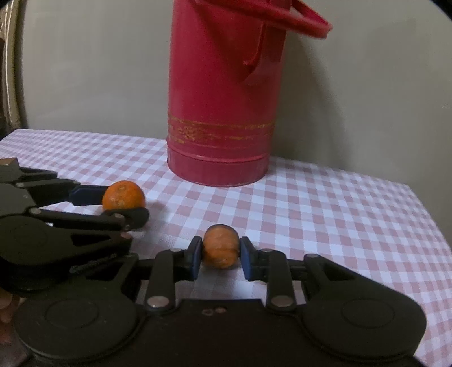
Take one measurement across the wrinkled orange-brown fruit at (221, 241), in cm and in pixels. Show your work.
True size ≈ 3.1 cm
Opposite edges: (221, 224), (221, 268)
Size in the image = 268 − 224 = 44 px
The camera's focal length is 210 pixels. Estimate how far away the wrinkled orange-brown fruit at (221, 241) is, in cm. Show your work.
Distance from the camera = focal length × true size ÷ size in the image = 210 × 3.1 ÷ 44 = 14.8 cm
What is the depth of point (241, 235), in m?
0.199
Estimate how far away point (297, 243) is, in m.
0.193
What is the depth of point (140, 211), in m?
0.166
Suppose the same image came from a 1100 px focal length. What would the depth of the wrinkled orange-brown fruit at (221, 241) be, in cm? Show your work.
Distance from the camera = focal length × true size ÷ size in the image = 1100 × 3.1 ÷ 44 = 77.5 cm
